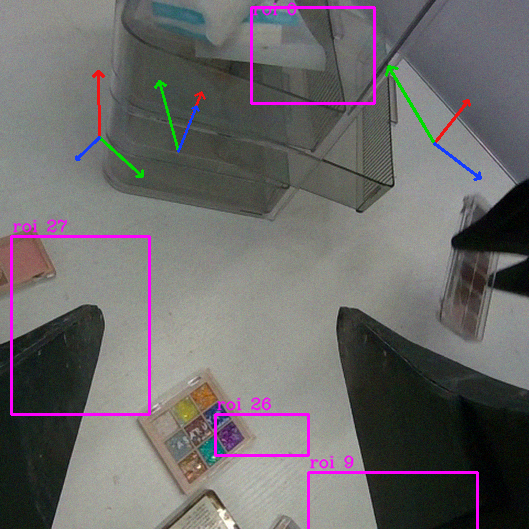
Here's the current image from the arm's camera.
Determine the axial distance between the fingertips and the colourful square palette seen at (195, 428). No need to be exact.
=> 40 mm
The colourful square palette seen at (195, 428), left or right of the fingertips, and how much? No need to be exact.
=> left by 25 mm
